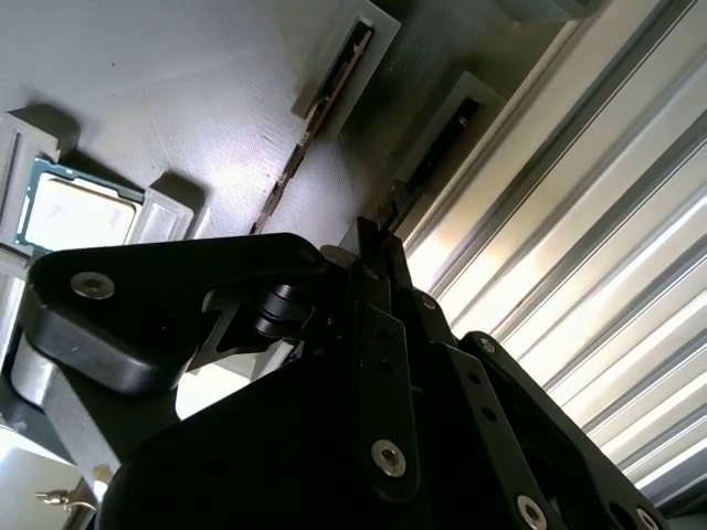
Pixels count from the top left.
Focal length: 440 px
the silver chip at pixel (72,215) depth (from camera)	15.4 centimeters
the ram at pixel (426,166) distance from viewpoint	14.6 centimeters
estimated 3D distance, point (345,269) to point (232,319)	3.3 centimeters
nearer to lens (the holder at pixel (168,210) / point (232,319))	Point (232,319)
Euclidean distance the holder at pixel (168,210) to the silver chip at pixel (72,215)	3.5 centimeters
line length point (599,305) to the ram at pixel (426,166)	10.4 centimeters
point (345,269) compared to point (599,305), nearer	Point (345,269)
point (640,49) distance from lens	13.8 centimeters
